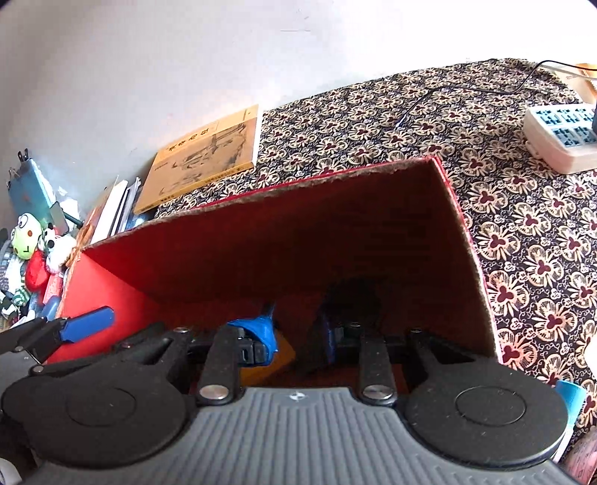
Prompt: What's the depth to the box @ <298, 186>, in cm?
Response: Roughly 13.9cm from the viewpoint.

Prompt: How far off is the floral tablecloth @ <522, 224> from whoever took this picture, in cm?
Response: About 19.7cm.

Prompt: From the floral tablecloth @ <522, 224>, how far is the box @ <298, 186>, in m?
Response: I'd say 0.218m.

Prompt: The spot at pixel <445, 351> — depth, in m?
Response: Looks like 0.073m.

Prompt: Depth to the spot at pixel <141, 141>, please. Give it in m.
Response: Depth: 0.511m.

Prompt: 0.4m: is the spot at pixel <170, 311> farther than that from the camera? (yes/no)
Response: No.

